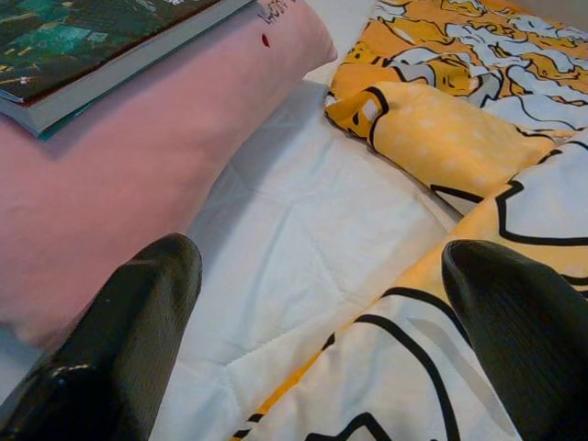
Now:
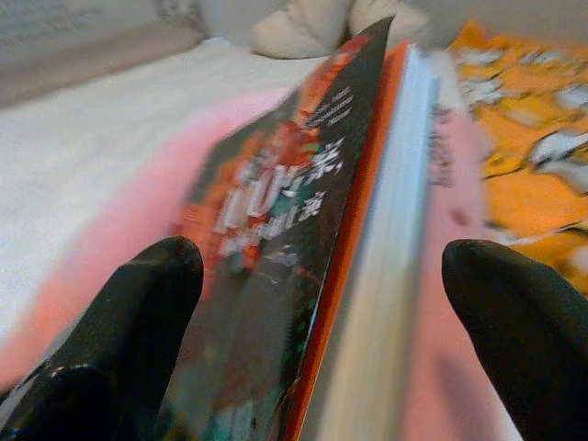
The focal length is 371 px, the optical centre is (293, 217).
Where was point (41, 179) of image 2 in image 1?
out of view
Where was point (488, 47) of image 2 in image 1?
out of view
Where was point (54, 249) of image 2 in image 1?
out of view
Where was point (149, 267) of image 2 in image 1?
on the gripper
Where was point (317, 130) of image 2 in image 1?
out of view
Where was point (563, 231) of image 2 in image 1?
[368, 91]
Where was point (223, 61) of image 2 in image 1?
out of view
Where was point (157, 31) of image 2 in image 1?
out of view
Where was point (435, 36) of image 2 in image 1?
out of view
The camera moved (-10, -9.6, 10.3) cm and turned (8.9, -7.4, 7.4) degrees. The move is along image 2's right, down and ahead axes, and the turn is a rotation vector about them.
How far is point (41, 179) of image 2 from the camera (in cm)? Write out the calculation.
Match in image 1: out of view, so can't triangulate
Depth by eye ≈ 42.7 cm
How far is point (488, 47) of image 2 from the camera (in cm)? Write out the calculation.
Match in image 1: out of view, so can't triangulate
Depth by eye ≈ 91.6 cm
